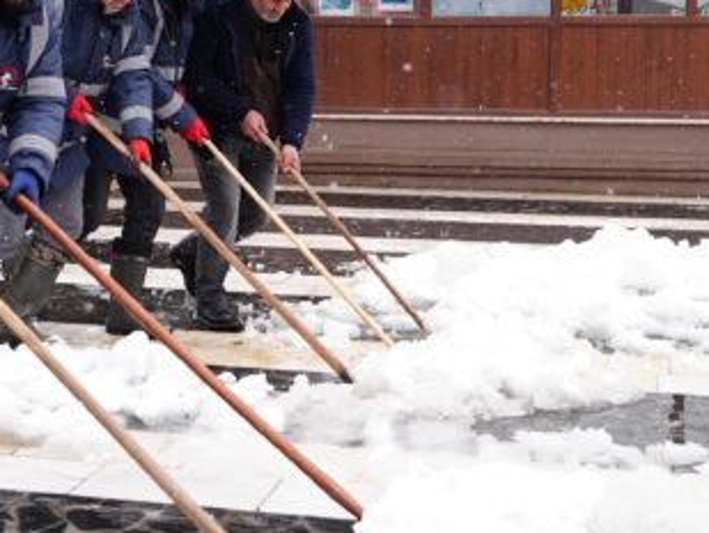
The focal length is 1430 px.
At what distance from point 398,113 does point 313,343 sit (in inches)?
334

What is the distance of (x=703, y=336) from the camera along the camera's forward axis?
6.61 m

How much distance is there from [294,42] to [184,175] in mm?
6832

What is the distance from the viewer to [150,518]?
13.2 feet

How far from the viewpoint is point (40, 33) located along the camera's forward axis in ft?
14.7

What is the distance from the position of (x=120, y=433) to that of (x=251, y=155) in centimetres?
363

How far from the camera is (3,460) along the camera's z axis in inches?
177

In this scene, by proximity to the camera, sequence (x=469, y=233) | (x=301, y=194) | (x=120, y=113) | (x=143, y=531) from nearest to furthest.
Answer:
(x=143, y=531) < (x=120, y=113) < (x=469, y=233) < (x=301, y=194)

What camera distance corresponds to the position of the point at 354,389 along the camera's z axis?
5.38 metres

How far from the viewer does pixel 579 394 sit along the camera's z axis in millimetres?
5367

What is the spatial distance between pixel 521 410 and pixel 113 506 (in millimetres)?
1732

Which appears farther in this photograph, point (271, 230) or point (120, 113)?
point (271, 230)

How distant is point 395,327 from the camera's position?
674 cm

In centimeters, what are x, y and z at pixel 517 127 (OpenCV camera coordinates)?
(154, -132, 1360)

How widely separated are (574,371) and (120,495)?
211 centimetres

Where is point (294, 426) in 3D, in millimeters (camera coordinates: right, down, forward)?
(-208, 549, 4972)

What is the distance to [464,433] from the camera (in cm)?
487

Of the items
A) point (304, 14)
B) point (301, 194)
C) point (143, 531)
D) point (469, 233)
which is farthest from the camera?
point (301, 194)

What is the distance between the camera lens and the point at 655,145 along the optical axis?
43.8 feet

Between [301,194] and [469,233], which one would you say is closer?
[469,233]

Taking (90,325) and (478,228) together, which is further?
(478,228)

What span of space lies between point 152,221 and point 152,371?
139cm

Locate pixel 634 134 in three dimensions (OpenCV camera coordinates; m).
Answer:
(2.60, -1.23, 13.40)
